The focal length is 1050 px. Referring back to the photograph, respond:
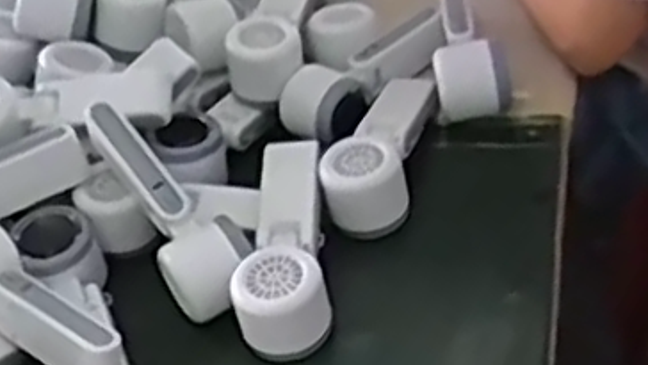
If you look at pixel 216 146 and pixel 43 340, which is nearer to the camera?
pixel 43 340

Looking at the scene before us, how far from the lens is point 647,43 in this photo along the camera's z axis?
93.3cm

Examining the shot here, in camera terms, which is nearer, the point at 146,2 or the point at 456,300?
the point at 456,300

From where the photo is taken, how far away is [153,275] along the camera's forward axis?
73.6cm

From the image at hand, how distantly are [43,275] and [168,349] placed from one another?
0.316 ft

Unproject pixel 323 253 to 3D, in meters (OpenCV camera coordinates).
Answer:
(-0.001, 0.048, 0.708)

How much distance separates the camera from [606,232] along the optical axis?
3.837 feet

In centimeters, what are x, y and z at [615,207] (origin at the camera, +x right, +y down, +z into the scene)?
(31.5, 2.7, 112.0)

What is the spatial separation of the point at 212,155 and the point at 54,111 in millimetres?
121

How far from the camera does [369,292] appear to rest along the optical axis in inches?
27.80

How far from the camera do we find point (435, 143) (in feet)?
2.704

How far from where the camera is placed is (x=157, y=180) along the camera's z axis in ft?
2.332

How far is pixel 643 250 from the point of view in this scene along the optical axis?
118.4 cm

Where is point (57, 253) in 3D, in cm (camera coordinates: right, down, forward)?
(-18.0, 4.8, 71.9)

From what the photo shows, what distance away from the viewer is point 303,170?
738 mm

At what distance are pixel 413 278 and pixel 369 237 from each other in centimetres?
4.7

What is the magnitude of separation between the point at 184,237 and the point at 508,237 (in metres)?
0.261

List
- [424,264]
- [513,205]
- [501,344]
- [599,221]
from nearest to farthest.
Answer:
[501,344] → [424,264] → [513,205] → [599,221]

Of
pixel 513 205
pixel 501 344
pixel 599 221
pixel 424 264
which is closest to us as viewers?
pixel 501 344

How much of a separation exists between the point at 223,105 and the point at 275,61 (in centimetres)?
5.9

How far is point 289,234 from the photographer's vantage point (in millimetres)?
695

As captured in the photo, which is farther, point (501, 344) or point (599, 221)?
point (599, 221)

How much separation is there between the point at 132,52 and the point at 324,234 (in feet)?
0.795
